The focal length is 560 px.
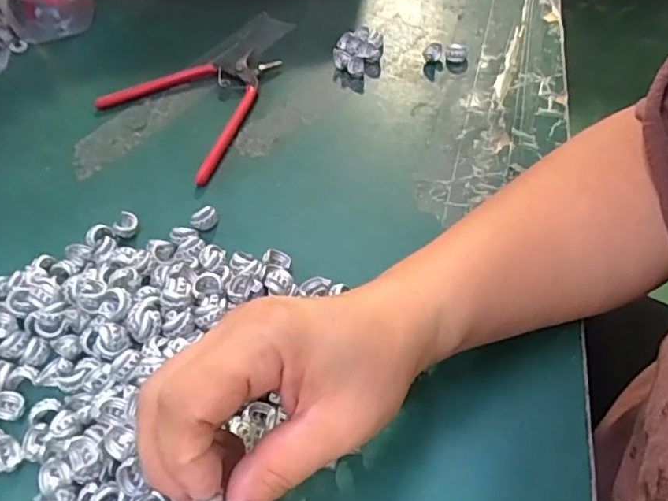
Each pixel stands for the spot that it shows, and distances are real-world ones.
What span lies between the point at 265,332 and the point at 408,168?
0.741 feet

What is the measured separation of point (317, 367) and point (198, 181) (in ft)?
0.772

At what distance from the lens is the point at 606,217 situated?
0.893ft

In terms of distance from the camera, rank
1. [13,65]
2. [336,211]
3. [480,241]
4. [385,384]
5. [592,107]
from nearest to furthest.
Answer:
[385,384], [480,241], [336,211], [13,65], [592,107]

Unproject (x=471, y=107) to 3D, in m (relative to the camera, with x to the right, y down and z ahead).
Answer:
(0.104, -0.108, 0.418)

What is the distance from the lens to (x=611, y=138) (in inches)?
11.80

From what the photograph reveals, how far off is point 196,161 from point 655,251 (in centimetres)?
30.7

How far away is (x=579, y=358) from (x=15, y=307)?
318 mm

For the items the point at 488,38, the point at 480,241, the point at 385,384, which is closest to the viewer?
the point at 385,384

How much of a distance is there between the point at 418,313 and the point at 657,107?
165 millimetres

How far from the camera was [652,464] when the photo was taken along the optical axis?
22.5 centimetres

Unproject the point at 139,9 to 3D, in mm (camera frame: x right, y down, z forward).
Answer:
(-188, -234, 554)

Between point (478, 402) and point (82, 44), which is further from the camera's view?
point (82, 44)

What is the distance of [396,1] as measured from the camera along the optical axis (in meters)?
0.512

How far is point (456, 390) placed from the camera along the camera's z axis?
0.292 meters

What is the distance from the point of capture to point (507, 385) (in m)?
0.290

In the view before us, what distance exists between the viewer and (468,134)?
0.404 metres

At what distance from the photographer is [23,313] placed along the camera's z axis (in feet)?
1.115

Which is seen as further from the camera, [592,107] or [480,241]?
[592,107]

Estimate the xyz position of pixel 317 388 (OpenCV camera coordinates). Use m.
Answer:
(-0.006, 0.050, 0.206)

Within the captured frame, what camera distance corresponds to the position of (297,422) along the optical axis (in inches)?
8.19

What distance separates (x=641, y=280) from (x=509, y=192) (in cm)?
8.1

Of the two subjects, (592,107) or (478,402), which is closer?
(478,402)
